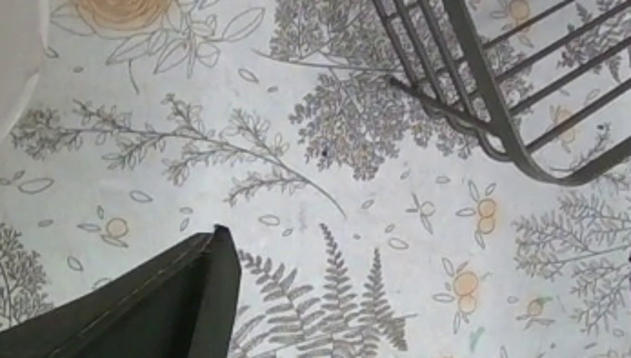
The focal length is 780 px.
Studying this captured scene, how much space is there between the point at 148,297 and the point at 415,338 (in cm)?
26.2

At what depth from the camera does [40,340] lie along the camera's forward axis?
97 millimetres

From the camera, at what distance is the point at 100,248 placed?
0.309m

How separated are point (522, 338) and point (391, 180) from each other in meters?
0.108

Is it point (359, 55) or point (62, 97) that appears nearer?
point (62, 97)

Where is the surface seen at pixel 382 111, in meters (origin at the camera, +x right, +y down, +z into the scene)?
(0.030, -0.030, 0.342)

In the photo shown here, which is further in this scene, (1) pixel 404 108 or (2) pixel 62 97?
(1) pixel 404 108

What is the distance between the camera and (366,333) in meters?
0.348

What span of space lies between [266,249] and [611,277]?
7.33 inches

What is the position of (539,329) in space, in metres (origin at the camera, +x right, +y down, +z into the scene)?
(0.111, 0.075, 0.380)

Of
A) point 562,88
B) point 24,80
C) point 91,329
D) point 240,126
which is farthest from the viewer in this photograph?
point 562,88

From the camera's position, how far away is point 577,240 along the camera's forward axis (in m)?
0.384

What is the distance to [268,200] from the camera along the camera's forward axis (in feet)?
1.078

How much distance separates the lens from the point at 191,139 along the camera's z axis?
0.317m

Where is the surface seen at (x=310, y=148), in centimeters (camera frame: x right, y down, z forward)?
(-0.1, -1.3, 33.3)

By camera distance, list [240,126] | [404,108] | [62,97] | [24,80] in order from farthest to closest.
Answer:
[404,108]
[240,126]
[62,97]
[24,80]

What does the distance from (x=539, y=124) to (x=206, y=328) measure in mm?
273

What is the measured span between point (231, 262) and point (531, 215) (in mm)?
251

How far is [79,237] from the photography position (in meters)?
0.306

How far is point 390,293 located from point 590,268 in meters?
0.113

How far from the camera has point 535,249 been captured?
0.376m

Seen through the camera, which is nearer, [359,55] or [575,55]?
[359,55]

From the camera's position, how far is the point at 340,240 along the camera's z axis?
1.118ft
